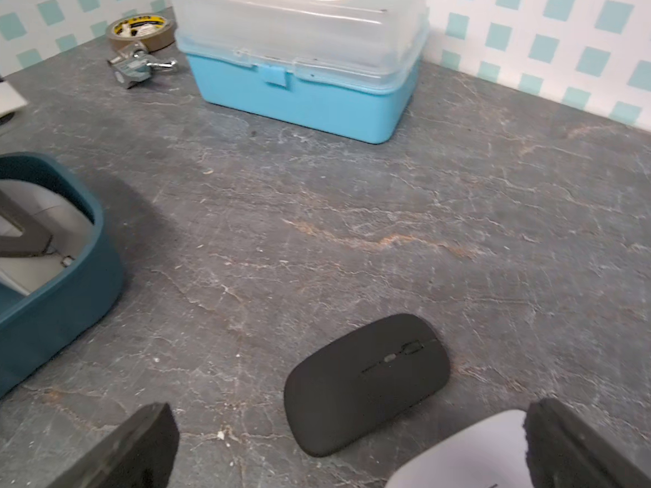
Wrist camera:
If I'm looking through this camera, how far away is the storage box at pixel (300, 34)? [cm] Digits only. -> 36.2
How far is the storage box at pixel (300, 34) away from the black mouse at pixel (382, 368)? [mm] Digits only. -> 293
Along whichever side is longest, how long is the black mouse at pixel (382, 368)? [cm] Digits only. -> 10.8
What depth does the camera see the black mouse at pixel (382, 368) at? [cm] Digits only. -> 23.7
